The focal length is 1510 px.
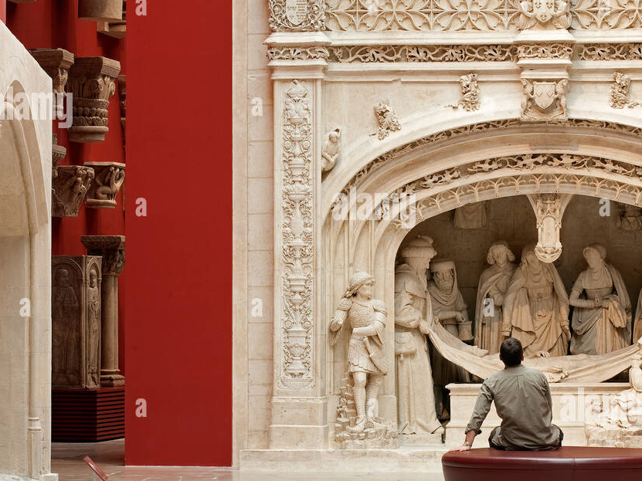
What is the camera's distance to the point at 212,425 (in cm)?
1445

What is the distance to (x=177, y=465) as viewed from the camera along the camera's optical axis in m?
14.5

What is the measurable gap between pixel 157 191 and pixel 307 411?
2575 millimetres

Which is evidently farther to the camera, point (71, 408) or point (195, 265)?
point (71, 408)

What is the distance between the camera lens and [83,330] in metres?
19.5

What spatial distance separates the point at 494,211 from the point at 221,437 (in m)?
3.91

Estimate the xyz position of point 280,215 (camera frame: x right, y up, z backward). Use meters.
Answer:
(-0.39, 0.24, -14.27)

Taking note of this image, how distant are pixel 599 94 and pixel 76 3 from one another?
29.2 ft

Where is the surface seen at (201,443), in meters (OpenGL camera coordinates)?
(-1.14, -1.94, -14.46)

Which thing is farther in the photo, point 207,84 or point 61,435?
point 61,435

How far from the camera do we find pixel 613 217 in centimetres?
1593

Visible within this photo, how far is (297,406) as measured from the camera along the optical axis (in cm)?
1415

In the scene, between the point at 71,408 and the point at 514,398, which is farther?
the point at 71,408

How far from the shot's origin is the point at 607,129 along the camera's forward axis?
563 inches

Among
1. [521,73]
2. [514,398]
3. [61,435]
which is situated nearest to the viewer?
[514,398]

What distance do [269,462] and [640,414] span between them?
3507mm

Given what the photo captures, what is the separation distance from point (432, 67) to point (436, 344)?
2.75 metres

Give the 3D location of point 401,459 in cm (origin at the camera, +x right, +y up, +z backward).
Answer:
(75, -205, -1411)

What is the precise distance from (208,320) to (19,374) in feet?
14.1

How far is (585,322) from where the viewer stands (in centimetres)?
1541

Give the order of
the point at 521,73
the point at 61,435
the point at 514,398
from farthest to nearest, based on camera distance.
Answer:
1. the point at 61,435
2. the point at 521,73
3. the point at 514,398

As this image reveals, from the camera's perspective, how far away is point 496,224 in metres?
16.1

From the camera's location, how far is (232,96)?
14.5 meters
